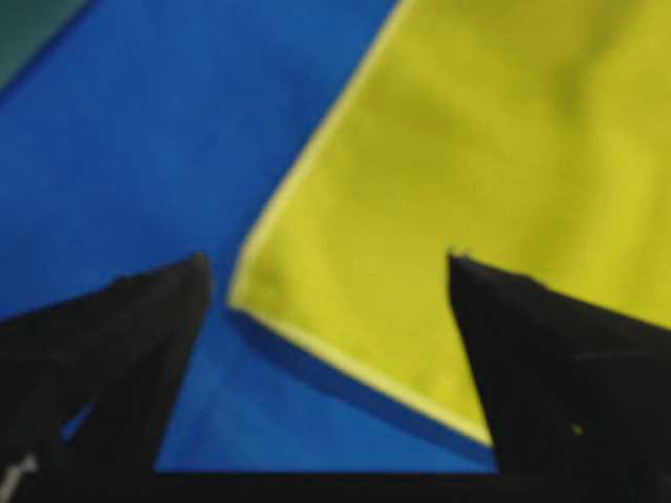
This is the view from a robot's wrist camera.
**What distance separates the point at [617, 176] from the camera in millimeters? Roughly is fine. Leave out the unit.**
300

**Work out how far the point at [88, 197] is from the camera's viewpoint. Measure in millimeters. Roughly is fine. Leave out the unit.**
287

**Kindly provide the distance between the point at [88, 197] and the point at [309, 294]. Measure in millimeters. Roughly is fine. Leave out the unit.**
105

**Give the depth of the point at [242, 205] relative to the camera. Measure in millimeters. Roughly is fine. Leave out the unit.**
288

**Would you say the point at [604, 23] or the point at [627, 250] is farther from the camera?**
point at [604, 23]

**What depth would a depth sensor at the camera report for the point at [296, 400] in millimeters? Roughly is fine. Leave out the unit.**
256

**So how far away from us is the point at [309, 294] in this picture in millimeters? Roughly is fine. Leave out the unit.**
271

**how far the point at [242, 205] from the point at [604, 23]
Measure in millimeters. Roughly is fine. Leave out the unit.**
207

